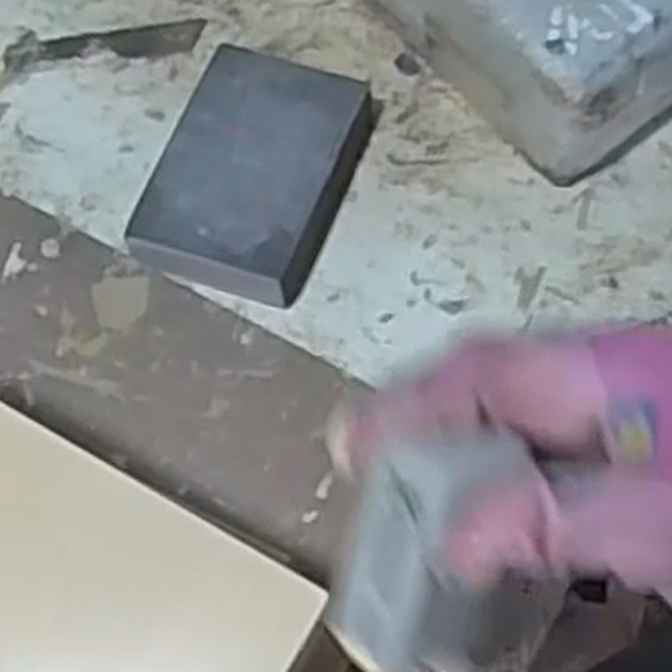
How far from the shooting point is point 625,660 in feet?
4.022

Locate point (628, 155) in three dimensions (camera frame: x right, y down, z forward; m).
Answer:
(0.122, -0.075, 0.497)

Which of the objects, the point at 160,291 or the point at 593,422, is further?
the point at 160,291

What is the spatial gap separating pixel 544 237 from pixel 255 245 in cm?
11.8

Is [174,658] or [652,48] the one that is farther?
[652,48]

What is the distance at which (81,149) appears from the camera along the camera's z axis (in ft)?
1.700

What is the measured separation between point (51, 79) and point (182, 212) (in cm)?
11.5

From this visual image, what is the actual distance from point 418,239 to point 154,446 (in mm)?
138

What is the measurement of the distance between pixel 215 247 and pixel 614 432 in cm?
22.7

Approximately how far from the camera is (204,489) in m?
0.433

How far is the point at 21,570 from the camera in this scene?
0.332m

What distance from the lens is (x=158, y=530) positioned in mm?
336

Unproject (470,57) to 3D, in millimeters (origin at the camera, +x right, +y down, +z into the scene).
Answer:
(53, -110, 473)

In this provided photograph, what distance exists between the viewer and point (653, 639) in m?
1.221

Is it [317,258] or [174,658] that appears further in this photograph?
[317,258]

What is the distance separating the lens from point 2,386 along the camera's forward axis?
0.455 metres

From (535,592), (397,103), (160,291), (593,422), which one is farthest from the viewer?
(397,103)

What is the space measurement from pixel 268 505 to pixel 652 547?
18.7 centimetres

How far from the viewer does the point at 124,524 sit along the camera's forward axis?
13.27 inches

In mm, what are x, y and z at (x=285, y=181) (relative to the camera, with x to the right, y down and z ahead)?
(-20, -62, 472)

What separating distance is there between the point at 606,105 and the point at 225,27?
18.5cm

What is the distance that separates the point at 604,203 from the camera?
0.488 m

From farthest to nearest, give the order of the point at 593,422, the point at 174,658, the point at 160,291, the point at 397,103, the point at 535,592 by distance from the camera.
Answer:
the point at 397,103
the point at 160,291
the point at 535,592
the point at 174,658
the point at 593,422
